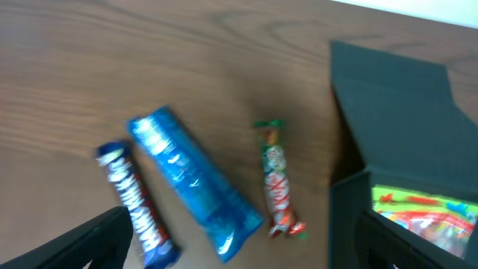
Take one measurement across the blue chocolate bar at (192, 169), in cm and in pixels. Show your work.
Actual size ≈ 16.3 cm
Endpoints: (152, 113), (243, 241)
Size in the image = √((243 - 152)² + (241 - 113)²) = 157 px
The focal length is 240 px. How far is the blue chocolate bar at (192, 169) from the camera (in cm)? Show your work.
Distance from the camera = focal length × actual size / size in the image = 240 × 16.3 / 157 = 24.9 cm
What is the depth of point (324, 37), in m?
0.393
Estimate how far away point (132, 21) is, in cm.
35.8
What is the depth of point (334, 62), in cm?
37.4
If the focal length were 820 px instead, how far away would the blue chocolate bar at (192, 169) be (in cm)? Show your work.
Distance from the camera = focal length × actual size / size in the image = 820 × 16.3 / 157 = 85.1 cm
